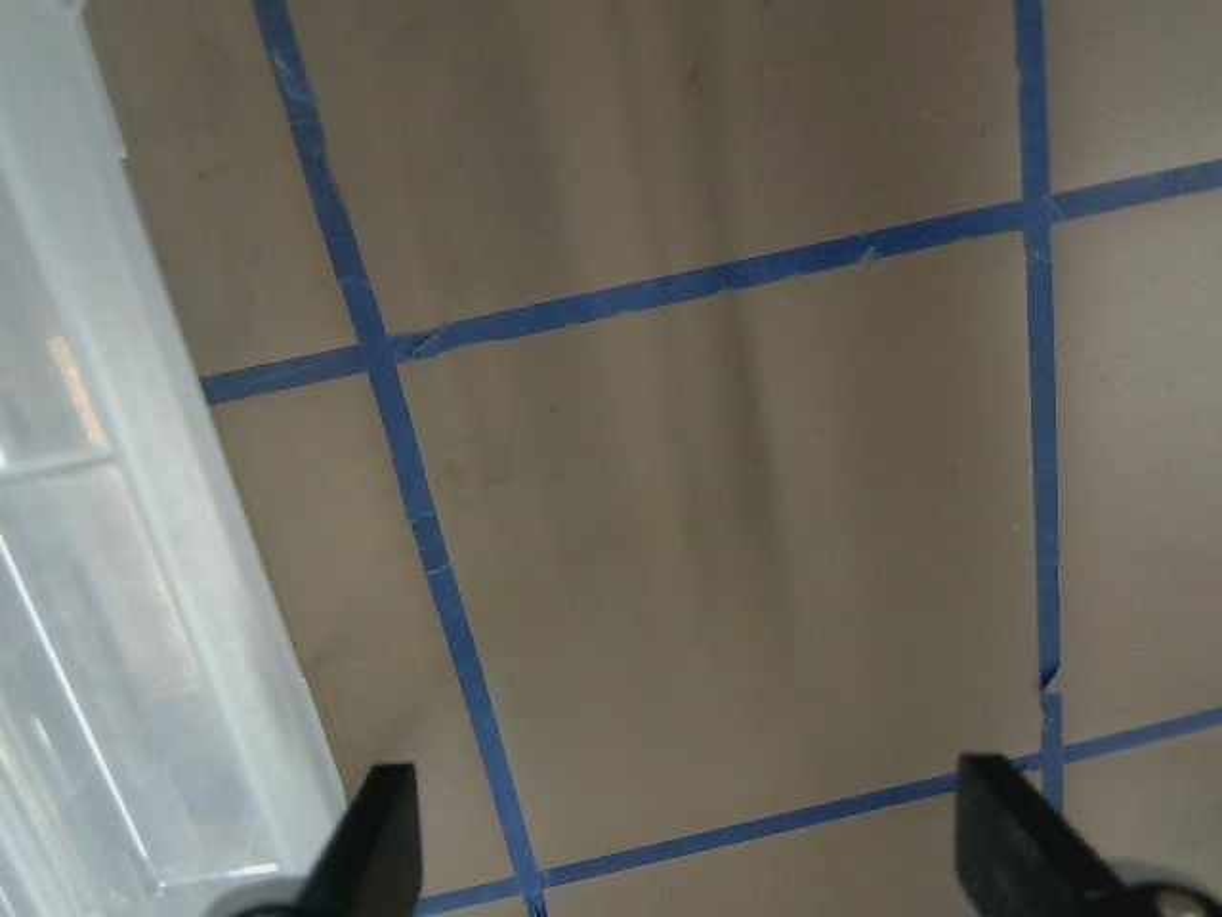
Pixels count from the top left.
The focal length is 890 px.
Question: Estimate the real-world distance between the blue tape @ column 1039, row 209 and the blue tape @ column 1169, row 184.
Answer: 1.9 in

